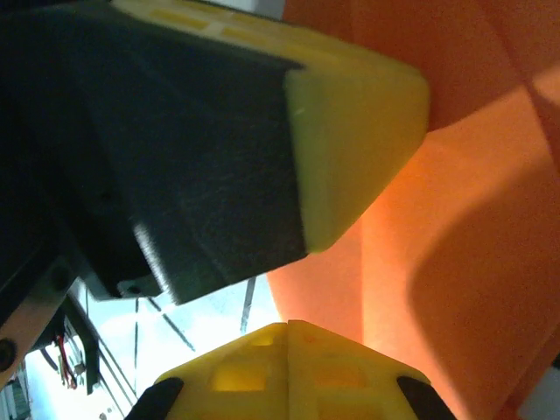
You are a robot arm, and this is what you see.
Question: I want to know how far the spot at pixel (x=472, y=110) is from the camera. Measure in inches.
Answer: 2.9 in

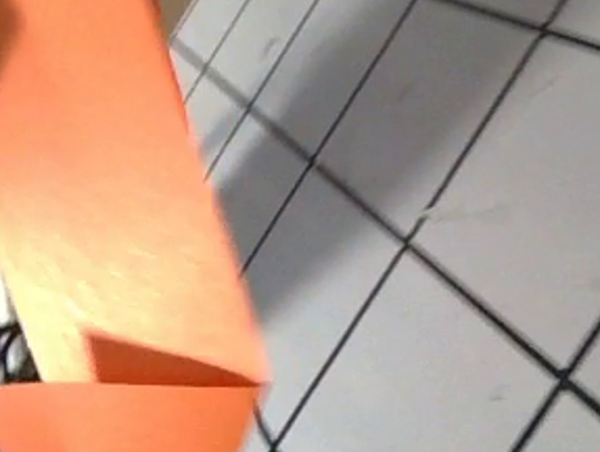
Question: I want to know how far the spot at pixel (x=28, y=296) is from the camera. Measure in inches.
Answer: 7.3 in

